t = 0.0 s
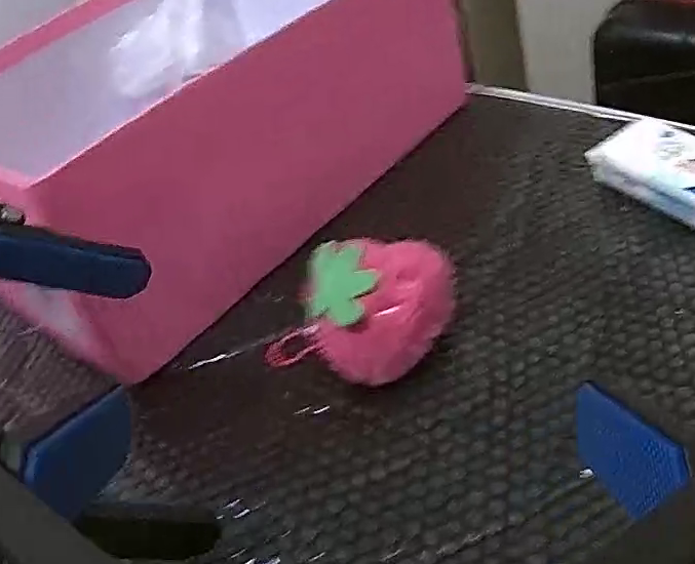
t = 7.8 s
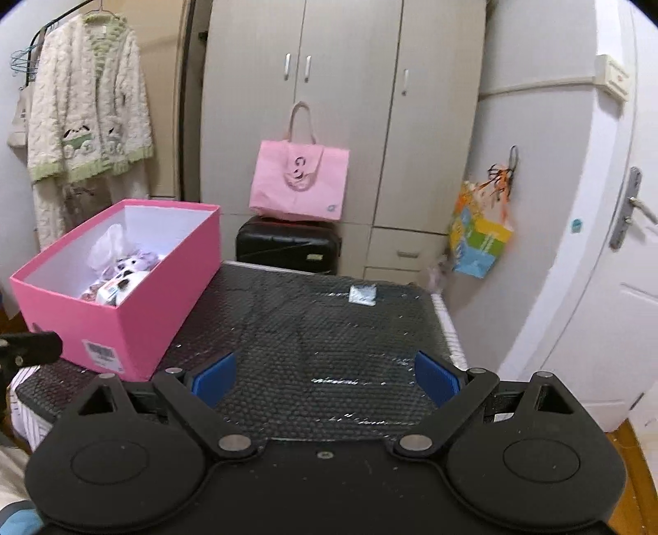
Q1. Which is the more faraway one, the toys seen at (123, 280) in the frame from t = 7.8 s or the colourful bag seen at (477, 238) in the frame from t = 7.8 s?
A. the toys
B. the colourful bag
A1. B. the colourful bag

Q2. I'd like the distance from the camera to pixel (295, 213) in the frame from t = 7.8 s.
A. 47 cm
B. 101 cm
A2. B. 101 cm

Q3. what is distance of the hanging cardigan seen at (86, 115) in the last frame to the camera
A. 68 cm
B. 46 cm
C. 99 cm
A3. A. 68 cm

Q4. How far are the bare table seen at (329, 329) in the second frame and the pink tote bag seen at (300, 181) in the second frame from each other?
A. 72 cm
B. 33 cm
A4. A. 72 cm

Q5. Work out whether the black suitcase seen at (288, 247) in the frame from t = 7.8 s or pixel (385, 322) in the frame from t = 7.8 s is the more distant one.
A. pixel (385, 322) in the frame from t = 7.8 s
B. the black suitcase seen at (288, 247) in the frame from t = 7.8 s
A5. B. the black suitcase seen at (288, 247) in the frame from t = 7.8 s

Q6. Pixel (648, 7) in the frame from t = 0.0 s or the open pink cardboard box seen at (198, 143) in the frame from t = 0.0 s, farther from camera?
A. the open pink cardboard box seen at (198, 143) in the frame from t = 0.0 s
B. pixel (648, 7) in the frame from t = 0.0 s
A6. B. pixel (648, 7) in the frame from t = 0.0 s

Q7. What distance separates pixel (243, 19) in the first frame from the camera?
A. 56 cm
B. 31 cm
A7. A. 56 cm

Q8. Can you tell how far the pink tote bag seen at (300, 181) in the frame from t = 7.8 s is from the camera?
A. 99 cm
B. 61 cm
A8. A. 99 cm

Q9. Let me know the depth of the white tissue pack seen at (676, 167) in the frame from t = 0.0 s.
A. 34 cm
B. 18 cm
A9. A. 34 cm

